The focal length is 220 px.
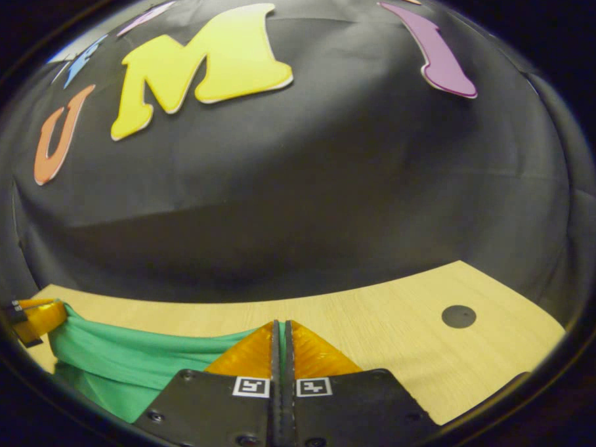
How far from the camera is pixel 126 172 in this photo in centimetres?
24.4

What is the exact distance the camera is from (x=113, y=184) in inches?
9.63

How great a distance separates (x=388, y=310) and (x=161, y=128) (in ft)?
1.47

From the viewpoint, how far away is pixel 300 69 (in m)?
0.22

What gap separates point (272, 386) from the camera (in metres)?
0.06

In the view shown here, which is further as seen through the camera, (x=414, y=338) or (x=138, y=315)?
(x=138, y=315)

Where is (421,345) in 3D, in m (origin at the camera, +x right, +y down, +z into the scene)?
(0.148, 0.160, 0.174)

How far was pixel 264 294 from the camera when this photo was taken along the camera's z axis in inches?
13.01

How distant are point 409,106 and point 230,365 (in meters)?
0.38

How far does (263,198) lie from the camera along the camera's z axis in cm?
27.4

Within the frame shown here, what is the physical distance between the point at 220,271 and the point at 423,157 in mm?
373

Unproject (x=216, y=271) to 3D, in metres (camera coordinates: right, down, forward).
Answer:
(-0.128, 0.086, 0.308)

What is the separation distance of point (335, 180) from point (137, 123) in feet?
1.10

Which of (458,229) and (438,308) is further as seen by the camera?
(458,229)

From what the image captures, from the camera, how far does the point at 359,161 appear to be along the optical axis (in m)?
0.27

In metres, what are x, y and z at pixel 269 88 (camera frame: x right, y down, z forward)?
(-0.036, -0.211, 0.230)

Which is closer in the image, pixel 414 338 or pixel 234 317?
pixel 414 338

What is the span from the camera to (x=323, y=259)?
312mm

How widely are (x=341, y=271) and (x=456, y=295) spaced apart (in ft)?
0.67

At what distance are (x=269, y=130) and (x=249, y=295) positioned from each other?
0.29 meters

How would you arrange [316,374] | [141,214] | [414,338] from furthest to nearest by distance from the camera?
[141,214]
[414,338]
[316,374]

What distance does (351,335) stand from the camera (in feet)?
0.72

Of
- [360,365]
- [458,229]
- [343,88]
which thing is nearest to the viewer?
[360,365]
